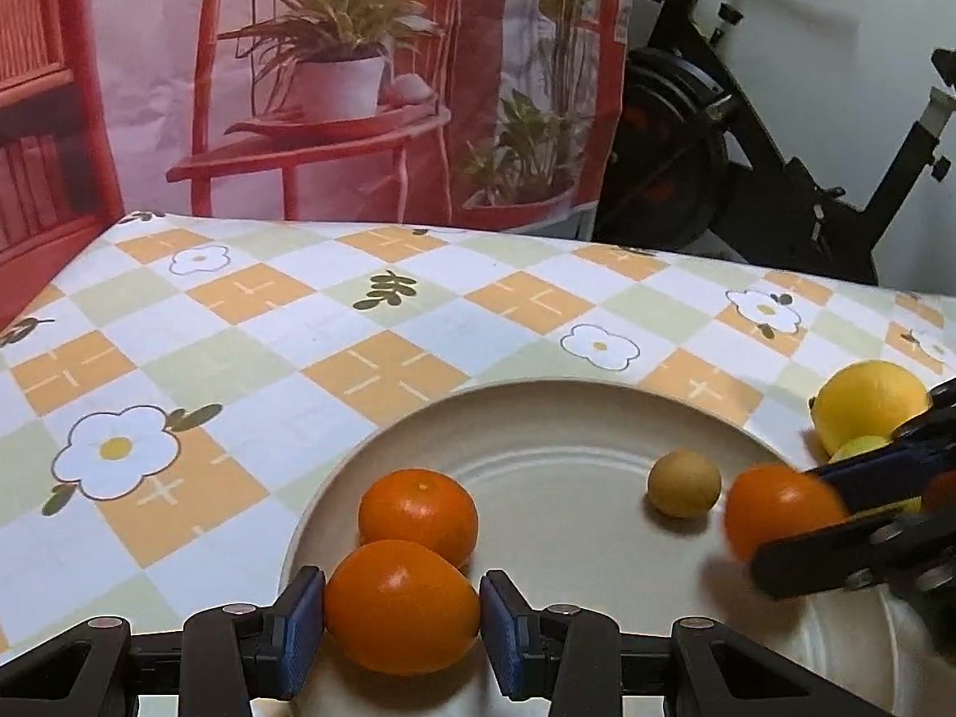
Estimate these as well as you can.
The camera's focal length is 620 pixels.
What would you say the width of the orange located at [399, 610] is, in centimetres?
3.8 centimetres
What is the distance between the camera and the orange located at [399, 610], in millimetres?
139 millimetres
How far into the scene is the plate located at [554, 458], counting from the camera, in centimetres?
22.6 centimetres
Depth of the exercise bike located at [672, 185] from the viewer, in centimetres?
117.9 centimetres
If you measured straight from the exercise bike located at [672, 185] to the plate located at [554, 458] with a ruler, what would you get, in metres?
1.237 metres
